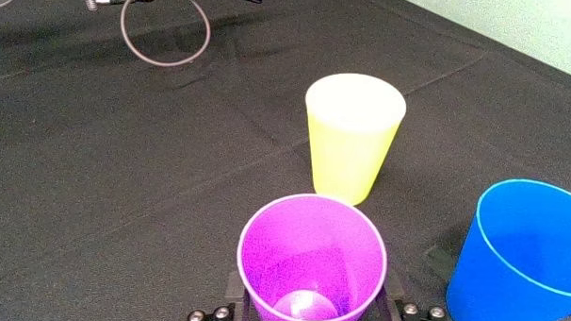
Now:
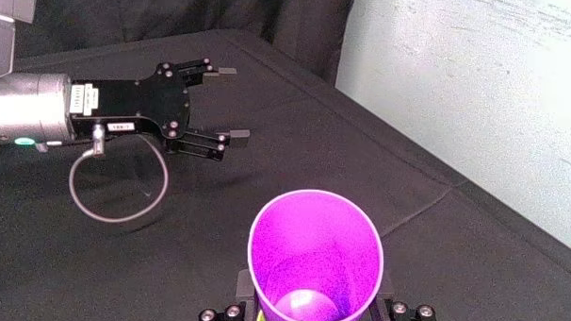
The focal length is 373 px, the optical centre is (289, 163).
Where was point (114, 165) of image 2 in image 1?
[157, 43]
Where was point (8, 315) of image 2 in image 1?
[79, 143]
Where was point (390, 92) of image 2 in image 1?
[421, 2]
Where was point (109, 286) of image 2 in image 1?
[164, 123]
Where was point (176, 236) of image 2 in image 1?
[220, 89]
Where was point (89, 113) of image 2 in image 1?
out of view
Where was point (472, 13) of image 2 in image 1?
out of view
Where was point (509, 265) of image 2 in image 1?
[549, 106]
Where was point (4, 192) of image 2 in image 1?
[61, 64]
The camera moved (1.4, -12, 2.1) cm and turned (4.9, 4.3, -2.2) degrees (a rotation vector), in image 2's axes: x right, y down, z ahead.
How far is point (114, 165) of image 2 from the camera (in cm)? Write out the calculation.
Same point in image 1: (157, 43)
Lens distortion: small
Corrected for the turn = (157, 43) rotated by (-4.9, -4.3, 2.2) degrees = (132, 69)
Parallax in y = 69 - 165 = -96 px
Pixels from centre = 69 - 163 = -94 px
Depth = (focal length * move down - pixels from centre * move ahead) / parallax = (373 * (-12) - (-94) * 2.1) / (-96) = (-4476 - (-197.4)) / (-96) = -4278.6 / (-96) = 44.6 cm
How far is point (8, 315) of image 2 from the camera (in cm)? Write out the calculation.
Same point in image 1: (79, 143)
Lens distortion: small
Corrected for the turn = (79, 143) rotated by (-4.9, -4.3, 2.2) degrees = (41, 166)
Parallax in y = 166 - 315 = -149 px
Pixels from centre = 166 - 163 = 3 px
Depth = (focal length * move down - pixels from centre * move ahead) / parallax = (373 * (-12) - 3 * 2.1) / (-149) = (-4476 - 6.3) / (-149) = -4482.3 / (-149) = 30.1 cm
